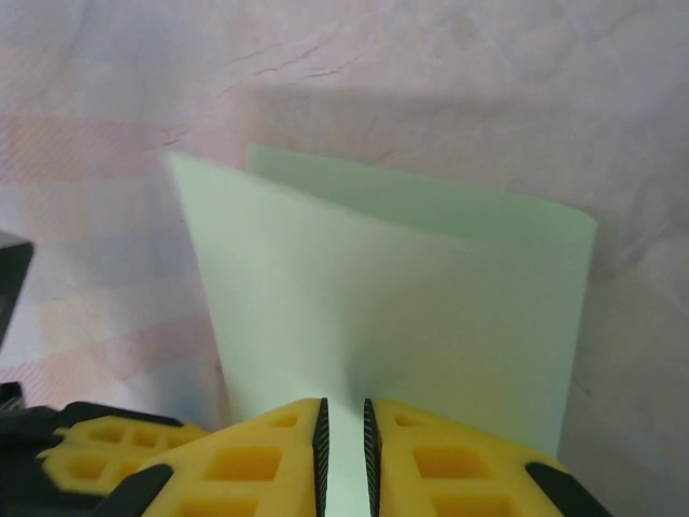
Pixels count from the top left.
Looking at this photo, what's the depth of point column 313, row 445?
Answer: Around 2.9 inches
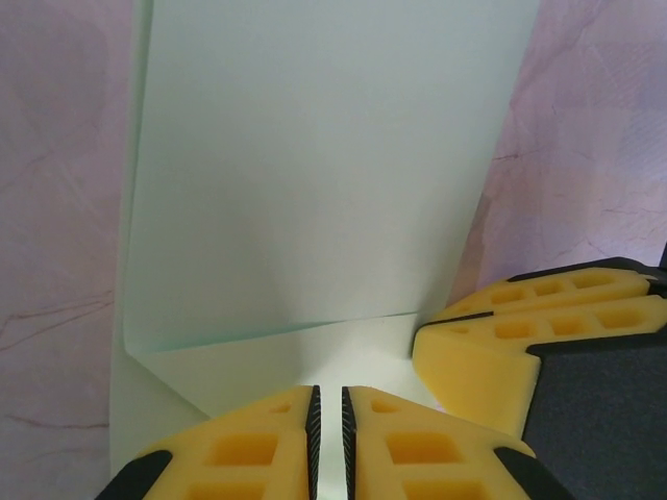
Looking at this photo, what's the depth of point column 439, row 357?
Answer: Around 4.6 inches
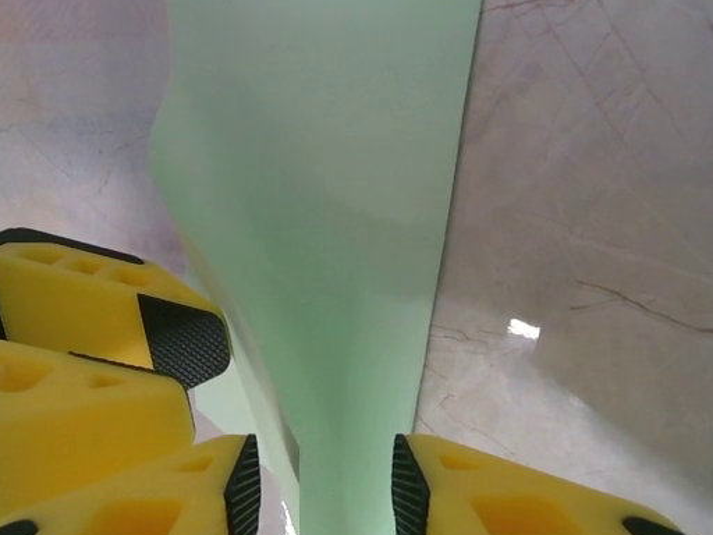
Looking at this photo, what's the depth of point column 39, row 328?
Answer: Around 5.1 inches
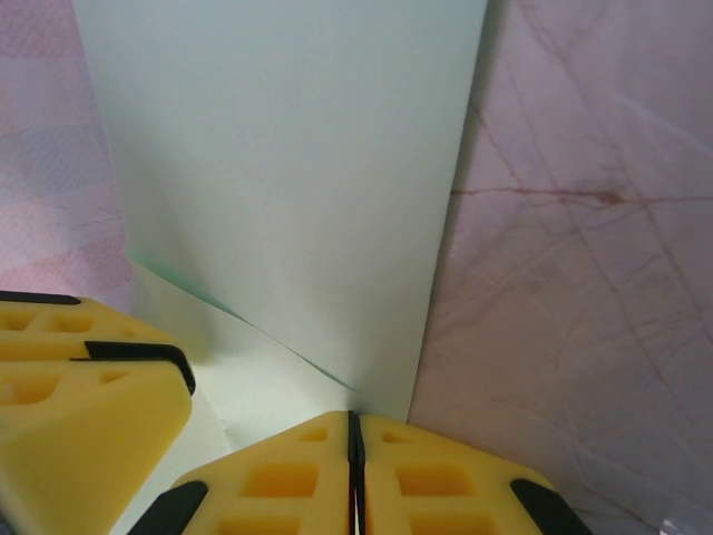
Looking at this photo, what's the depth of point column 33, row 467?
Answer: Around 2.9 inches
